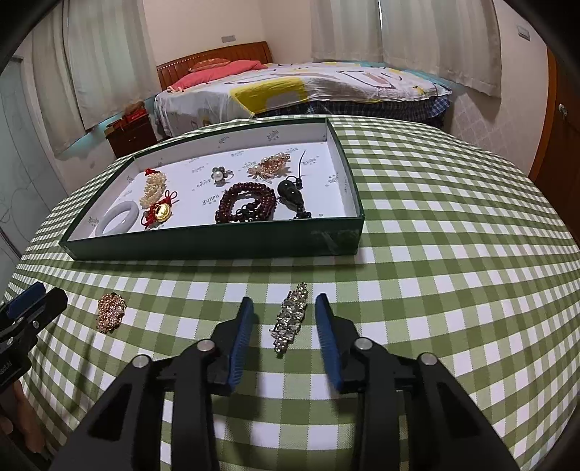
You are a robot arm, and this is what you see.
**Question:** I'm trying to figure out if point (132, 260) or the dark green tray at (217, 246) is closer to the camera. Which?
**Answer:** The dark green tray at (217, 246)

**Question:** Who's farther from the camera here, the green-and-white checked tablecloth at (435, 253) or point (441, 140)?
**Answer:** Point (441, 140)

**Question:** Please determine whether point (295, 313) is closer to the camera than point (210, 261). Write 1 for yes and 0 for no.
**Answer:** 1

**Question:** Find the real distance, not the image one, between the dark green tray at (217, 246) and the green-and-white checked tablecloth at (435, 253). In inches, please.
**Answer:** Approximately 6.3 inches

**Question:** Taking depth into account, what's the distance between point (295, 313) and point (210, 207) in inches?
**Answer:** Approximately 5.4 inches

